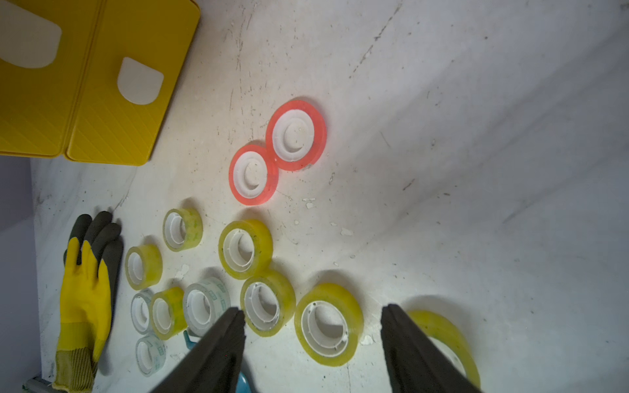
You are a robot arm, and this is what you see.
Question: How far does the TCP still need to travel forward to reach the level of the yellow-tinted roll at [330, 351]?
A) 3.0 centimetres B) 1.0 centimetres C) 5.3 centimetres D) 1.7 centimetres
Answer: A)

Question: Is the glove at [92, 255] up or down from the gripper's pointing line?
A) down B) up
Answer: A)

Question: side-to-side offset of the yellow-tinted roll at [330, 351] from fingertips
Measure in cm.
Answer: right: 1.3 centimetres

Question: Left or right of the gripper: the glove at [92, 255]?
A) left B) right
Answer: A)

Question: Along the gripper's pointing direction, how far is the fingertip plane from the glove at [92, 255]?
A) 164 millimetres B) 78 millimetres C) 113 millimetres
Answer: A)

